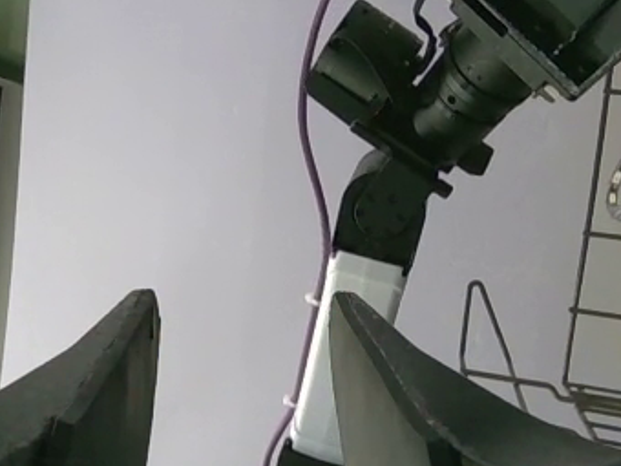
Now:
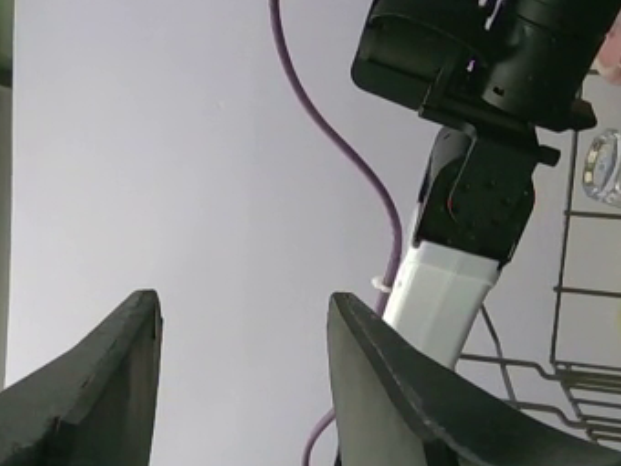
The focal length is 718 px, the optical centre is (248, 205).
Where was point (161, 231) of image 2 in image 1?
[167, 233]
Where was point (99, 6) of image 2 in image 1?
[115, 4]
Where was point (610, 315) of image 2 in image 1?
[619, 339]
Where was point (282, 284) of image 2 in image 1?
[286, 292]
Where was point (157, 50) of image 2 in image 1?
[172, 51]
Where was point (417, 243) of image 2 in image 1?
moved
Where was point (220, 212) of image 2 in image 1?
[227, 217]
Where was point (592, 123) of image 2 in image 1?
moved
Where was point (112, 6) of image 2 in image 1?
[128, 4]
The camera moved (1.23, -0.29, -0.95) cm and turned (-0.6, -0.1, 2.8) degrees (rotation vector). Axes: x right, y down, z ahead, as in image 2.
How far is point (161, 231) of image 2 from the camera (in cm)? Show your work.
Same point in image 1: (167, 233)
Lens distortion: small
Corrected for the turn = (167, 233) rotated by (0.6, 0.1, -2.8) degrees = (170, 229)
Shift in x = 170 − 161 = 9 px, too small to triangulate
Depth ≈ 106.3 cm
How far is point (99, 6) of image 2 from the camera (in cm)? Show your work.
Same point in image 1: (115, 4)
Lens distortion: small
Corrected for the turn = (115, 4) rotated by (0.6, 0.1, -2.8) degrees = (106, 3)
Shift in x = 106 − 99 = 7 px, too small to triangulate
Depth ≈ 107.3 cm
